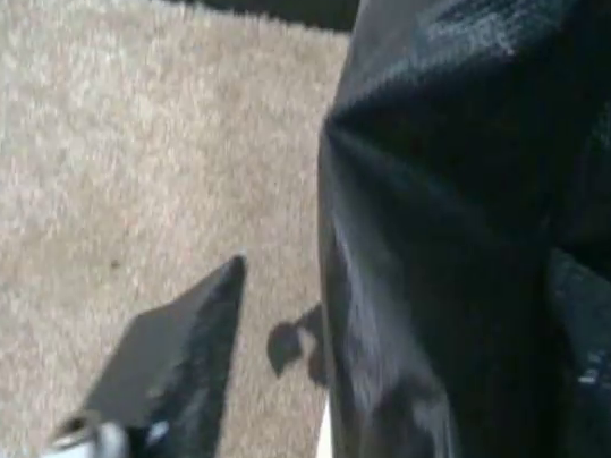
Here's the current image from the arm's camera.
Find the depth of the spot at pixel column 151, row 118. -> 45 cm
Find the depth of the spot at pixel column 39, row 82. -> 45 cm
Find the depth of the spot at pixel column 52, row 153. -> 43 cm
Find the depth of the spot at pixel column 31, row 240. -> 40 cm
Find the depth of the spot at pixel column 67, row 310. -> 38 cm
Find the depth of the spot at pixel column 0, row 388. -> 36 cm
